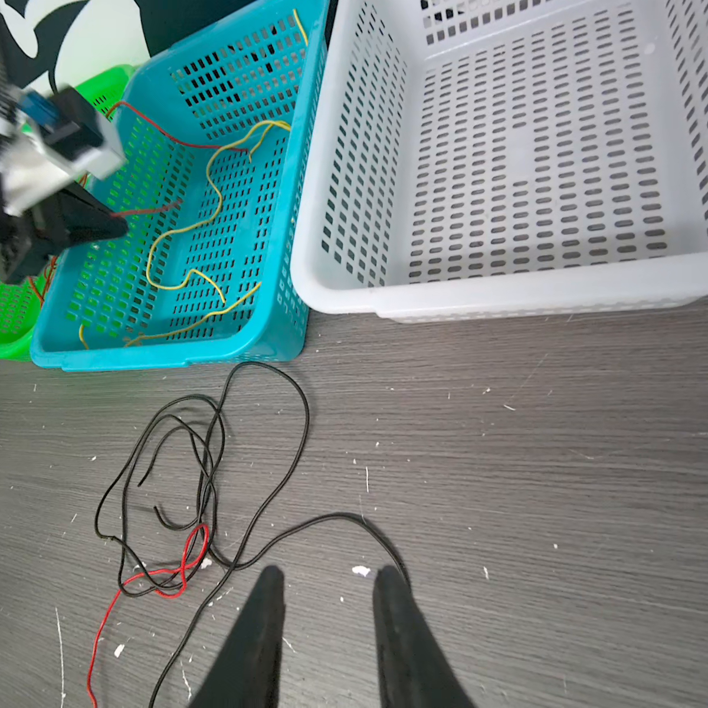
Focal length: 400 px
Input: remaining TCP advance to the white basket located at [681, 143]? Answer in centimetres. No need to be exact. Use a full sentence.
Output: The forward distance from the fingertips along the approach axis to the white basket located at [681, 143] is 23 cm.
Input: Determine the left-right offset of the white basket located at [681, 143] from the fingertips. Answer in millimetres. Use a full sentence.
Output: Taken left-right from the claw, the white basket located at [681, 143] is located 225 mm right.
